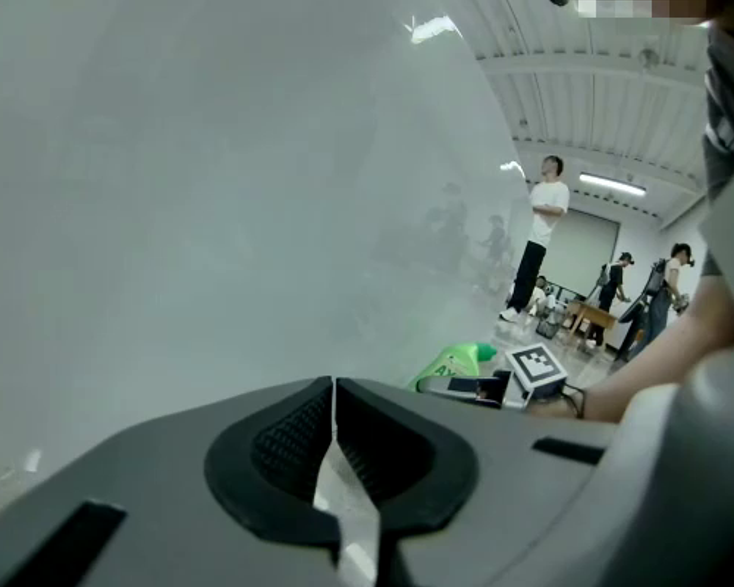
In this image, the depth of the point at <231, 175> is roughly 10.2 cm.
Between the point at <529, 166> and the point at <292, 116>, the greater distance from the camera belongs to the point at <529, 166>.
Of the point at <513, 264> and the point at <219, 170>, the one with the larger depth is the point at <513, 264>.
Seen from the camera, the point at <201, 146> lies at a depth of 8.3 cm.
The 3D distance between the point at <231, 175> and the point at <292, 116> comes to 5.5 cm.
